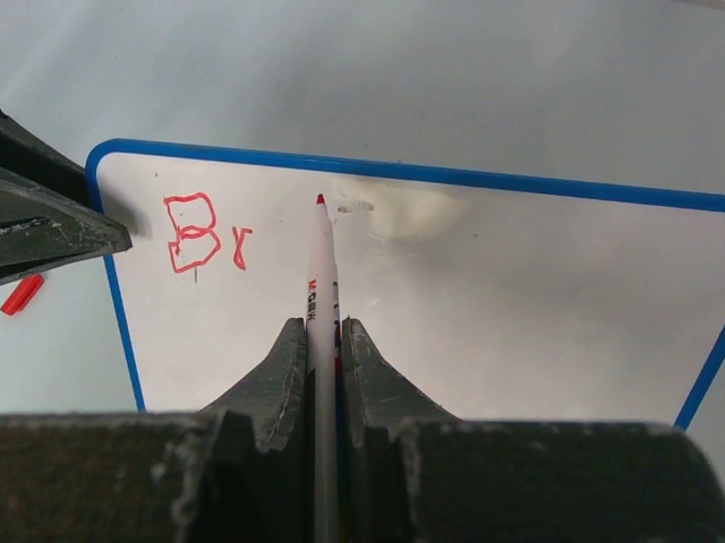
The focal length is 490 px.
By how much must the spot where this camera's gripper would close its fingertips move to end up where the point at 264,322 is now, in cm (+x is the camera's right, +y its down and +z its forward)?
(-4.0, 0.9, 10.3)

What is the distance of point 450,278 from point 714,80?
0.340 meters

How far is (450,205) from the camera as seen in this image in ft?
0.672

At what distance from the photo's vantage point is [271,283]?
0.240 meters

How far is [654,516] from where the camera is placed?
3.2 centimetres

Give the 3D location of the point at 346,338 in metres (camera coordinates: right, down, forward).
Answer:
(-0.004, 0.017, 0.121)

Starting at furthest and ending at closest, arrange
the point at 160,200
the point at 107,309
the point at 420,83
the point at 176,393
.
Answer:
1. the point at 420,83
2. the point at 107,309
3. the point at 176,393
4. the point at 160,200

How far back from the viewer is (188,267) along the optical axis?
24.2 cm

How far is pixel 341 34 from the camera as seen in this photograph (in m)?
0.464

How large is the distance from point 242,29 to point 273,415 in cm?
49.5

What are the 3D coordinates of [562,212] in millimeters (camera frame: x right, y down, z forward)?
(79, -24, 198)

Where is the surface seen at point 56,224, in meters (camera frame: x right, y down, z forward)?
(-0.136, -0.021, 0.206)

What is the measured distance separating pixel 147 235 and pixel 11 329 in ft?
0.787

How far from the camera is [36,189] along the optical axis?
198mm

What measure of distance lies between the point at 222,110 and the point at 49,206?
0.273 meters

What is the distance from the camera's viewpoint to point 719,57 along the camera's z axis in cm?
41.4

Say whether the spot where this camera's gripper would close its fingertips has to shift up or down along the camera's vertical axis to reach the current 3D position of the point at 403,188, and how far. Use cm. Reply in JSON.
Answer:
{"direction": "up", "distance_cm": 5.2}

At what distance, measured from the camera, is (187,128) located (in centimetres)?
44.1

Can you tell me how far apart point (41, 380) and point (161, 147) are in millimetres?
260

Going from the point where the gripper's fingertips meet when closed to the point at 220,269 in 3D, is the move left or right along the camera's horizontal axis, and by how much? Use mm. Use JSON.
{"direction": "left", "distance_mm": 61}

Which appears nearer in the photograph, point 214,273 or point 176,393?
point 214,273

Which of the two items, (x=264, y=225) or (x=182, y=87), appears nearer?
(x=264, y=225)

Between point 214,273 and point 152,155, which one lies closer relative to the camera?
point 152,155

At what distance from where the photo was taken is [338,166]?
20.5cm

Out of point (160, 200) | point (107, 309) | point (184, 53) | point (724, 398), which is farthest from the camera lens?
point (184, 53)

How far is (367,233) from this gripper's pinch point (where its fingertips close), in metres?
0.078

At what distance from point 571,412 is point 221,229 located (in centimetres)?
19.2
